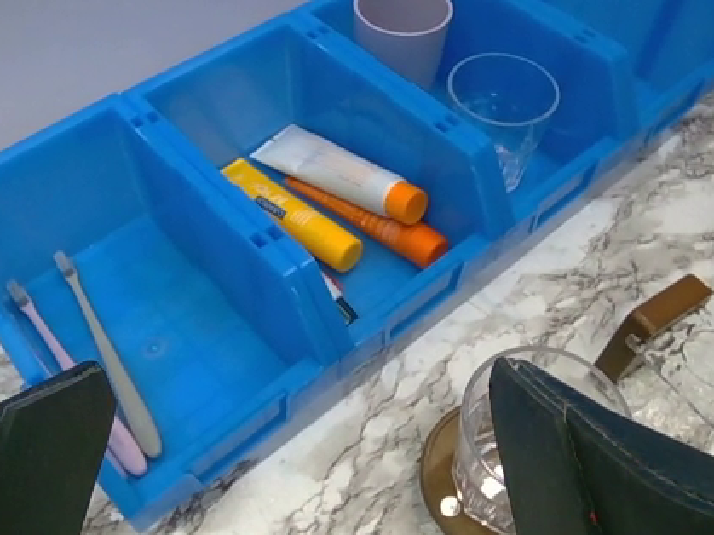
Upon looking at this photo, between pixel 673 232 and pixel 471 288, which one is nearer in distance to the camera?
pixel 471 288

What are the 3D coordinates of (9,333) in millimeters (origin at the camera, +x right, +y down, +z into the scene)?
(-186, 35, 348)

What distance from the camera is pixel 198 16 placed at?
0.623 metres

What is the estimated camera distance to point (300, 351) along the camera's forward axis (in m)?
0.418

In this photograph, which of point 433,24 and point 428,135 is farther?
point 433,24

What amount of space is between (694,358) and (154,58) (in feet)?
1.712

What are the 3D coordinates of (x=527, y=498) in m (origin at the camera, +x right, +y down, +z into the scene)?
(0.032, 0.043, 0.124)

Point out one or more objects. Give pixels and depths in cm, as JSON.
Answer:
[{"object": "wooden tray", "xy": [442, 469], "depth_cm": 39.7}, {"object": "blue bin", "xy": [190, 300], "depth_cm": 48.9}]

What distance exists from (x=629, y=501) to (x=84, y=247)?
495 millimetres

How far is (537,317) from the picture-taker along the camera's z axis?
49.8 cm

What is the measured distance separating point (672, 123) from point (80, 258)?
510 millimetres

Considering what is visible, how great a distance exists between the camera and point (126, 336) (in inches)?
18.49

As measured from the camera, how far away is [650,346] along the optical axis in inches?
16.43

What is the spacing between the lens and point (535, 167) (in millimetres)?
585

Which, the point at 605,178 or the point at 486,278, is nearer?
the point at 486,278

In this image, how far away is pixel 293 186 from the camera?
0.554 meters

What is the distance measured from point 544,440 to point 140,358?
0.392 metres

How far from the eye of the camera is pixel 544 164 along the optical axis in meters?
0.588
